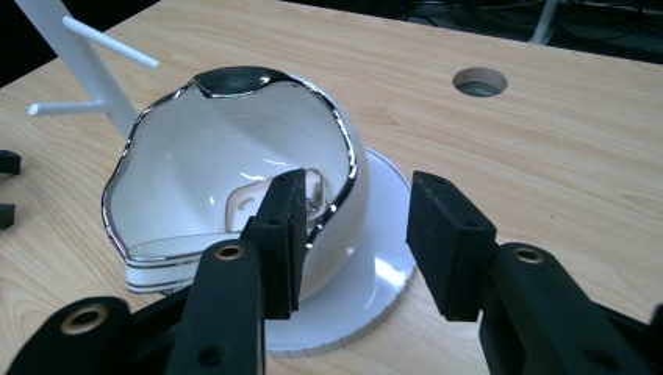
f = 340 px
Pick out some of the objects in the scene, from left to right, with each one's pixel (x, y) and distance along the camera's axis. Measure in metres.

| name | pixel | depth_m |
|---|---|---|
| white mug rack | [71, 39] | 0.202 |
| white ceramic cup | [200, 160] | 0.222 |

